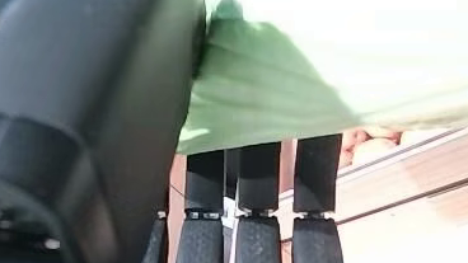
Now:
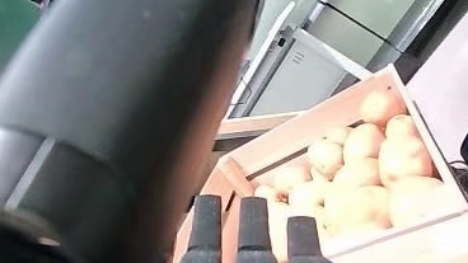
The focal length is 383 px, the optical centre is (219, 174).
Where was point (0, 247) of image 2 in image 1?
on the gripper
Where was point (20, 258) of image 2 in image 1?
on the gripper
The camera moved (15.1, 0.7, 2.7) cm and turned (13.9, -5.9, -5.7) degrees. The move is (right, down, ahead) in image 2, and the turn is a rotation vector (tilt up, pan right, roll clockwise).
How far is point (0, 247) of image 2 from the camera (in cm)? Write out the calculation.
Match in image 1: it moves with the camera, so can't triangulate
Depth ≈ 5.0 cm
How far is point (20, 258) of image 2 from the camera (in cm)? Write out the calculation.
Match in image 1: it moves with the camera, so can't triangulate
Depth ≈ 5.0 cm
